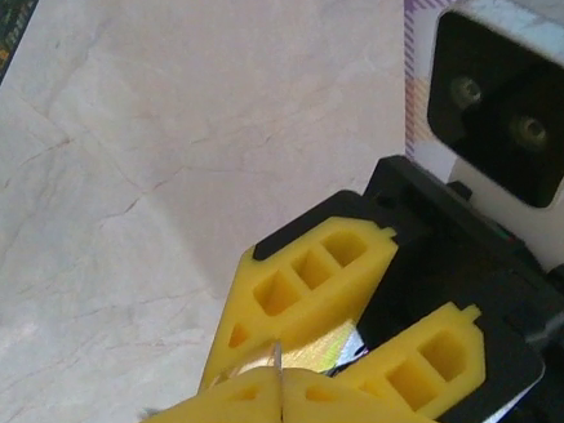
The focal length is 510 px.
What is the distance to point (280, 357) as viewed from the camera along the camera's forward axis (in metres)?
0.127

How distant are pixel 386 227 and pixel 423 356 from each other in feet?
0.123

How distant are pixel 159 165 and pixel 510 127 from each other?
22.0cm

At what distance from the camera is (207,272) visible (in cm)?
34.9

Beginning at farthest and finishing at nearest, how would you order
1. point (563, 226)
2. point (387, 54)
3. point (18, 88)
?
1. point (387, 54)
2. point (18, 88)
3. point (563, 226)

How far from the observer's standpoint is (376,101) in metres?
0.562

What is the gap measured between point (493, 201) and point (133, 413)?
24.7cm

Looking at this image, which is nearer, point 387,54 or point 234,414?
point 234,414

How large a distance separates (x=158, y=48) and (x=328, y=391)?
0.828 feet

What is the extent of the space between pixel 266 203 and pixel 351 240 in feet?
0.861

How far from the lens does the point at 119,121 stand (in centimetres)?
27.1

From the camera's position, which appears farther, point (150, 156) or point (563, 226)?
point (150, 156)

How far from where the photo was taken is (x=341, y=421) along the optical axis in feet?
0.234

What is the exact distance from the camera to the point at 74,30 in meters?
0.241

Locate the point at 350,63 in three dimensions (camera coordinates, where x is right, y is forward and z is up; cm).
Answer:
(6.7, 49.8, 14.6)

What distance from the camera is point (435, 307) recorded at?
15.6cm

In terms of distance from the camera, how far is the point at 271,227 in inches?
16.25

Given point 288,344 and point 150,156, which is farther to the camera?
point 150,156

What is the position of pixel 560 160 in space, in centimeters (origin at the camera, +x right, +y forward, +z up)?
(6.3, 11.4, 1.2)

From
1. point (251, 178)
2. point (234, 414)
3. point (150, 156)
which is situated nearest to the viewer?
point (234, 414)

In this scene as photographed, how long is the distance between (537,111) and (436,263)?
56 millimetres

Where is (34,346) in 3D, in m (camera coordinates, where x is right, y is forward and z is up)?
(-0.120, 0.244, -0.065)

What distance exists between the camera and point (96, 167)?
26.2cm
